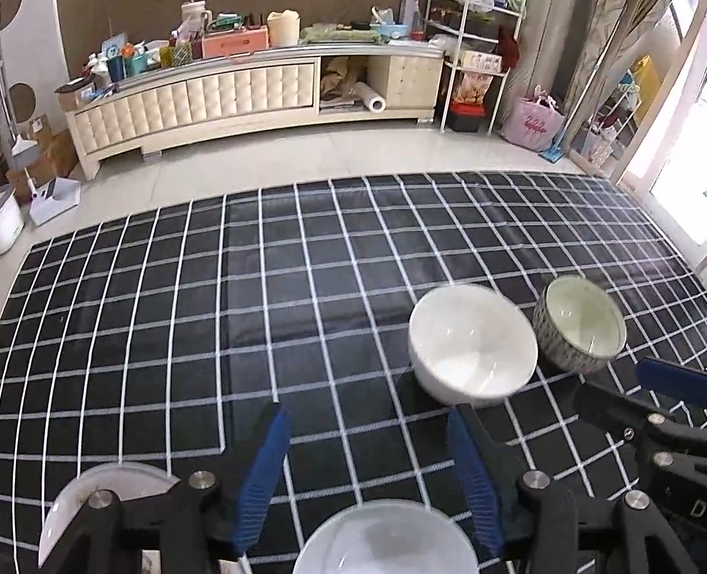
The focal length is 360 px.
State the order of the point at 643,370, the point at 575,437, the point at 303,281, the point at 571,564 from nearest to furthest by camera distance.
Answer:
the point at 571,564
the point at 643,370
the point at 575,437
the point at 303,281

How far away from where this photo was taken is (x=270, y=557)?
0.207m

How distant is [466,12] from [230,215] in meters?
1.499

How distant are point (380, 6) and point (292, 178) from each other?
1093mm

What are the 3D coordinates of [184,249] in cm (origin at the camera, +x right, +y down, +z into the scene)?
(-20.9, -4.9, 41.3)

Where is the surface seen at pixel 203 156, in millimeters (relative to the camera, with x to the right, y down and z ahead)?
(-652, -578, 1412)

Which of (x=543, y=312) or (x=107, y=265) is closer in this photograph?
(x=543, y=312)

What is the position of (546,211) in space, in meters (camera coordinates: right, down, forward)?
(0.309, -0.127, 0.516)

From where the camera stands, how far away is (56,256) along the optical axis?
15.81 inches

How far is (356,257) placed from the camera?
41.6cm

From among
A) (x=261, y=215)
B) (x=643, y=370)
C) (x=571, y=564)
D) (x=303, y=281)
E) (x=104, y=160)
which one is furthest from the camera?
(x=104, y=160)

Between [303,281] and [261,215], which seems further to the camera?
[261,215]

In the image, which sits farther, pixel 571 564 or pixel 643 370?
pixel 643 370

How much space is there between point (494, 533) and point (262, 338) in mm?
300

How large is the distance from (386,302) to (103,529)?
1.106ft

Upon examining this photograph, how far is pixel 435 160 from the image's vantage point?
1.466 meters

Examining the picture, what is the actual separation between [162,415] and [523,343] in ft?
1.076

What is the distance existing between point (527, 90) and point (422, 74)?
0.577 meters

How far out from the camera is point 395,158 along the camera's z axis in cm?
144.2

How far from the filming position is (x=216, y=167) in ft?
4.427

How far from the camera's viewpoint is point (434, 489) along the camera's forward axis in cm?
25.0

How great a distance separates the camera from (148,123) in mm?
1277

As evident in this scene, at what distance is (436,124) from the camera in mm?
1724
